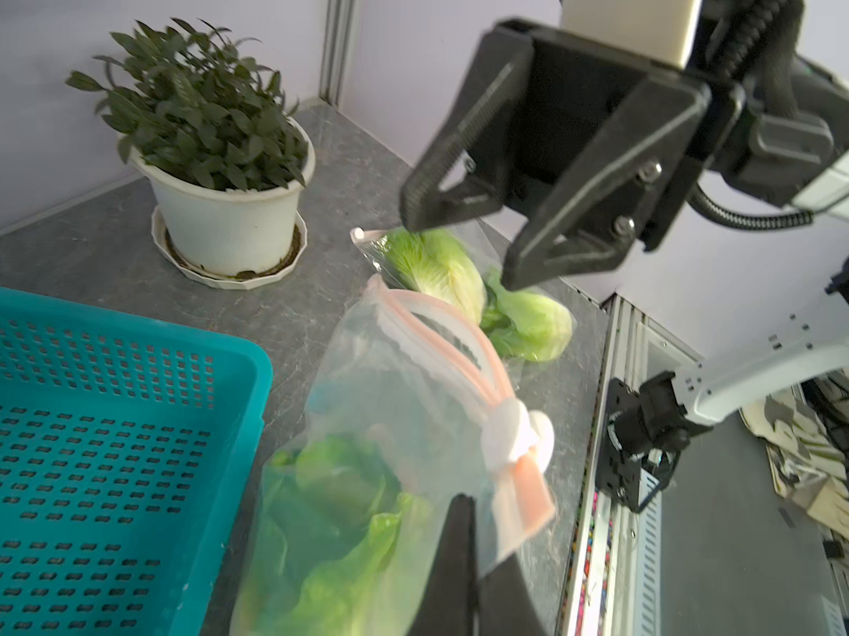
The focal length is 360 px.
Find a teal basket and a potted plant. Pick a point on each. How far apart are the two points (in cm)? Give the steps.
Teal basket: at (108, 408), depth ~ 33.2 cm
Potted plant: at (215, 141), depth ~ 33.2 cm
Gap in the image plane ~ 25.3 cm
Depth gap = 33.2 - 33.2 = 0.0 cm
Total distance = sqrt(gap in the image plane**2 + depth gap**2) = sqrt(25.3**2 + 0.0**2) = 25.3 cm
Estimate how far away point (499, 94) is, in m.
0.13
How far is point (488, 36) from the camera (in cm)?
13.0
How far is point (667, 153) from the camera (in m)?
0.12
